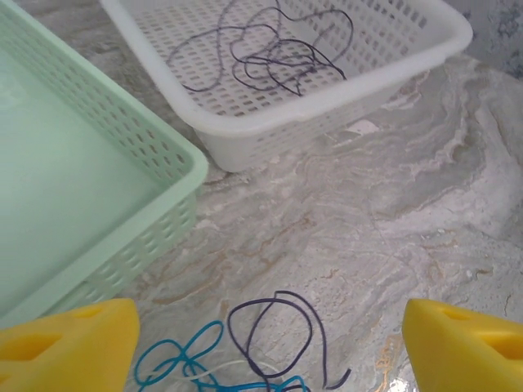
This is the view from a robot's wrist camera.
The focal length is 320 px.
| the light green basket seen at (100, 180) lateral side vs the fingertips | left |
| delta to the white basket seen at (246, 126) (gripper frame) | left 13 millimetres, up 29 millimetres, forward 112 millimetres |
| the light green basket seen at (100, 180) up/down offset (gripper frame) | down 31 millimetres |
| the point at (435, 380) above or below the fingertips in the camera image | below |
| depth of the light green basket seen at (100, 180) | 268 millimetres |
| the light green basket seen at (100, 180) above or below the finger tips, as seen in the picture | above |
